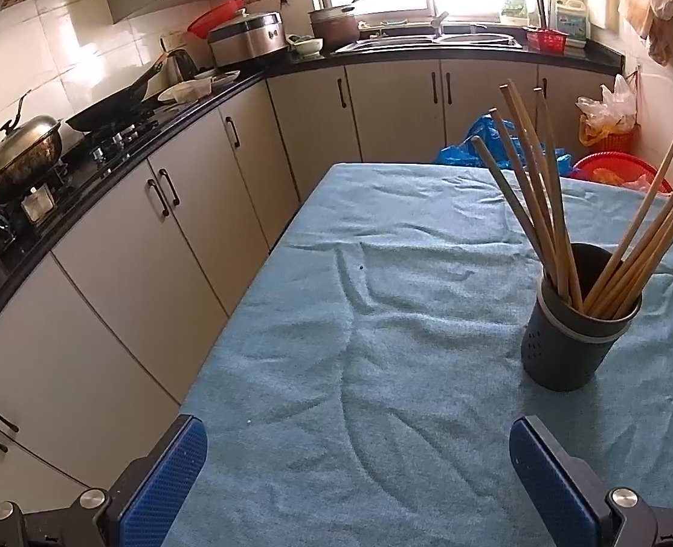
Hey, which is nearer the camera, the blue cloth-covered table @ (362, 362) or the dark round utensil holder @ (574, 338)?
The dark round utensil holder
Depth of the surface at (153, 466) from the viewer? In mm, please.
80 mm
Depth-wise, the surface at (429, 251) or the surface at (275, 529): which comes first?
The surface at (275, 529)
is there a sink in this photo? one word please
yes
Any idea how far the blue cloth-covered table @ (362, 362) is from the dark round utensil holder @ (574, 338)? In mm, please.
181 mm
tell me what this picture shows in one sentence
a gripper's two jaws reach over a table with a wrinkled blue cloth and a dark cup of chopsticks, with kitchen cabinets and counters around it.
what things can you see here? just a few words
table, chopsticks, dark cup, cabinets, pans, stove, sink, plastic bags
